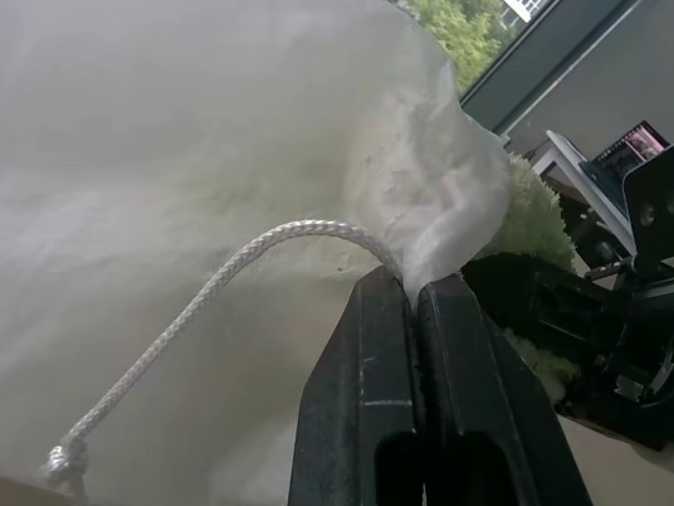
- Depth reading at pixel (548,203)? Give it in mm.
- 149 mm.
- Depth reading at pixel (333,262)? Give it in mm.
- 112 mm.
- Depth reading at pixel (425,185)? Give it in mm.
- 96 mm.
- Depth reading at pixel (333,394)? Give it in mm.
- 64 mm.
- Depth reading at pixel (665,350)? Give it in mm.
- 140 mm.
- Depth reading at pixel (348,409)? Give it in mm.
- 61 mm.
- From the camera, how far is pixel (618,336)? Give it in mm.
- 143 mm.
